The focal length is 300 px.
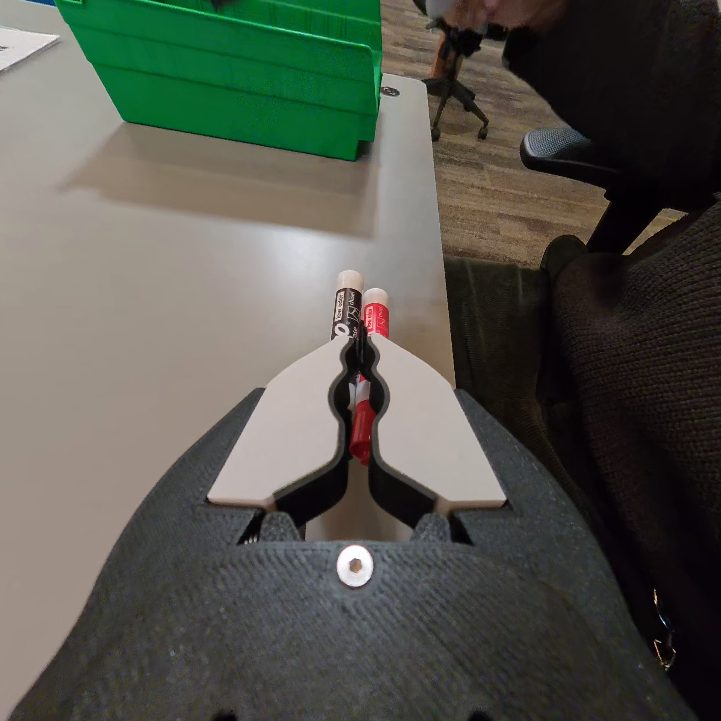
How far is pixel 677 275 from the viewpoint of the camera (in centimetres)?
20.4

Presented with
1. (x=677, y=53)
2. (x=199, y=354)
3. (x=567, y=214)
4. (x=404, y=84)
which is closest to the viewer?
(x=199, y=354)

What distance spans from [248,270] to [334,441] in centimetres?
21.9

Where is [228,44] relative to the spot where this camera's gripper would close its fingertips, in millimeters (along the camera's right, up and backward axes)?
(-118, 276, -130)

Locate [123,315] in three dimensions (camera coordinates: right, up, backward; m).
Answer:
(-0.170, 0.032, -0.217)

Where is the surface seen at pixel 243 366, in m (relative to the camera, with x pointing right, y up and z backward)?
(-0.081, -0.004, -0.209)

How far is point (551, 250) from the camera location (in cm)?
36.9

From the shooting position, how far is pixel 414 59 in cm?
267.8

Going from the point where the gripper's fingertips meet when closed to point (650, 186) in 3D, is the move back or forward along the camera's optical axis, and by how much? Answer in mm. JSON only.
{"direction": "forward", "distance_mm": 129}

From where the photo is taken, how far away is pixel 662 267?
0.215m

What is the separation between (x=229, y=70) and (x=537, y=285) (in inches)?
15.22

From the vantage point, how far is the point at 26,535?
14.8 cm

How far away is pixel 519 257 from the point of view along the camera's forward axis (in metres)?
1.467

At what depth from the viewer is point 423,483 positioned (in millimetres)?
67

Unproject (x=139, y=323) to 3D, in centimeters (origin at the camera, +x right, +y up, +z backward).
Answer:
(-15.7, 2.6, -21.5)

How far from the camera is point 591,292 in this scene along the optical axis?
0.899 ft

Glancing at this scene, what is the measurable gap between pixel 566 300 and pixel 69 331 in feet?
1.298

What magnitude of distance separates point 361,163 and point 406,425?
378mm

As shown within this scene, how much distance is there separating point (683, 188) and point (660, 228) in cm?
176.3

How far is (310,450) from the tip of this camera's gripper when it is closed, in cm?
7.7

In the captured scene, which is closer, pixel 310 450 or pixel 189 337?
pixel 310 450

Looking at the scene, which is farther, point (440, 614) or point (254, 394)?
point (254, 394)

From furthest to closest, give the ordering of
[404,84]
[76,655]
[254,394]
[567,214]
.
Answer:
[567,214]
[404,84]
[254,394]
[76,655]

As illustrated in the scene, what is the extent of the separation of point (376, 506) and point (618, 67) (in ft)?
1.259

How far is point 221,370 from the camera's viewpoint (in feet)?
0.674

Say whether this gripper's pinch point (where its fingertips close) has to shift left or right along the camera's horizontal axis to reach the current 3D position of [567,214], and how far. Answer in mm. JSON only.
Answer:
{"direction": "right", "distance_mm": 1184}

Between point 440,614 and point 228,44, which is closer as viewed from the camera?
point 440,614
